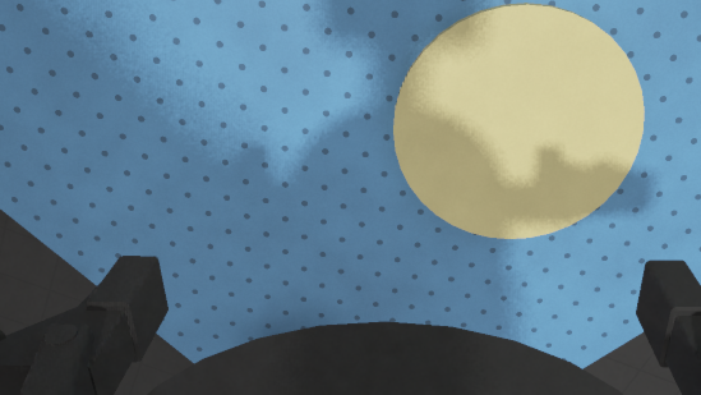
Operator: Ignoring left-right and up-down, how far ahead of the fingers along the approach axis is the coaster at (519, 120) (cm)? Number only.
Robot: 14
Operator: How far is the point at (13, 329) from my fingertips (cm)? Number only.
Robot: 28
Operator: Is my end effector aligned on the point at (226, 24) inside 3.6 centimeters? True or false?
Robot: false
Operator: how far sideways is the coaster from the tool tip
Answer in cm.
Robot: 4 right
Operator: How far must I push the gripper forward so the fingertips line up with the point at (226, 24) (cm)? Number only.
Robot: 15
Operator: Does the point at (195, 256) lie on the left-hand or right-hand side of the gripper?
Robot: left
